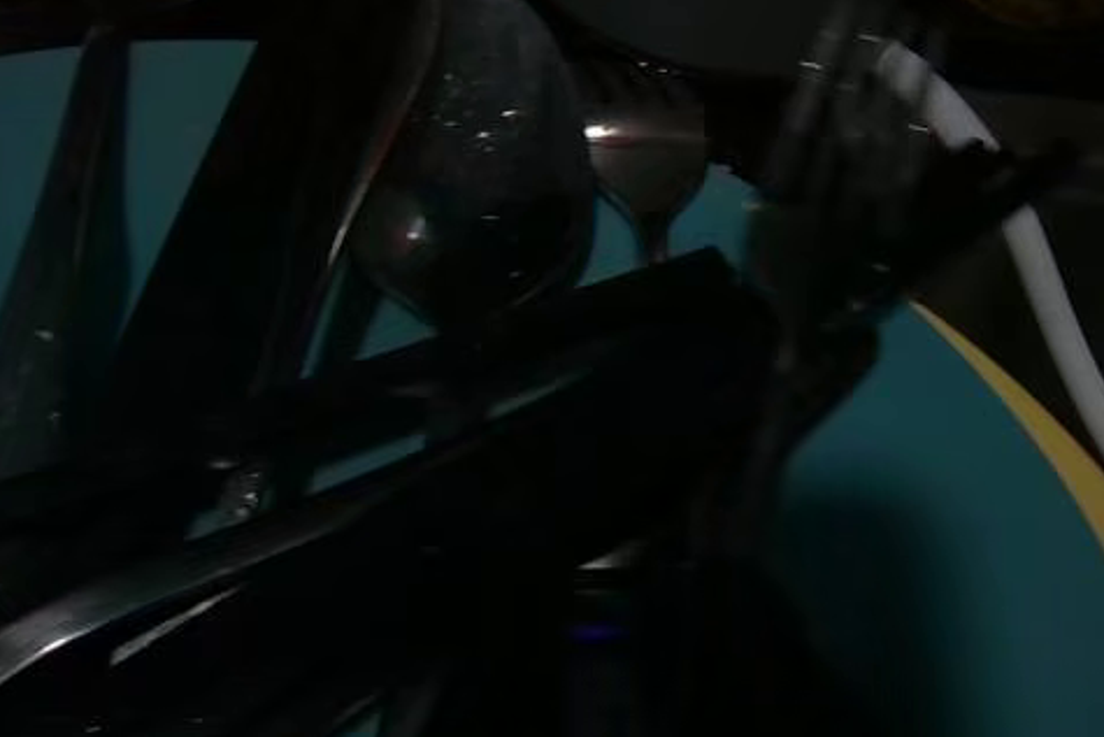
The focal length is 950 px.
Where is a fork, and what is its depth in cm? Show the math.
Pixel: (644, 117)
Edges: (593, 166), (706, 150)
Apparent size = √((706 - 593)² + (166 - 150)²) = 114 px
Real size ≈ 2.0 cm
Distance from the camera = focal length × real size / apparent size = 950 × 2.0 / 114 = 16.7 cm
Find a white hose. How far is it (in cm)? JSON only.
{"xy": [951, 117], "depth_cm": 25.6}
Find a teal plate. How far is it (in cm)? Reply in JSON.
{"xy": [956, 582], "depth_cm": 12.9}
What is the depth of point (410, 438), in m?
0.119
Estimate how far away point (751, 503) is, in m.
0.120
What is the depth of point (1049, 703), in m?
0.119
